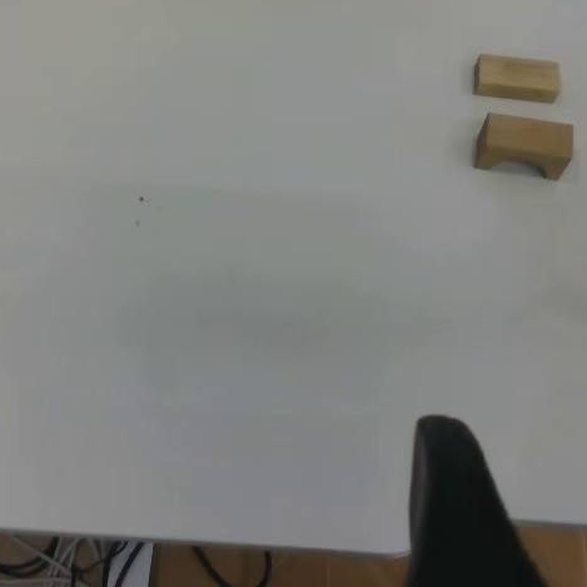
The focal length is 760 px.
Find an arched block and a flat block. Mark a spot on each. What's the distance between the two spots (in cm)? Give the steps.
Arched block: at (522, 144), depth ≈ 54.7 cm
Flat block: at (518, 78), depth ≈ 59.5 cm
Offset in the image plane ≈ 6.1 cm
Depth offset = 59.5 − 54.7 = 4.8 cm
Distance = √(offset in the image plane² + depth offset²) = √(6.1² + 4.8²) = 7.8 cm
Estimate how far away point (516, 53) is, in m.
0.625
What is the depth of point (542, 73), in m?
0.596
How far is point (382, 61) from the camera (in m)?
0.619
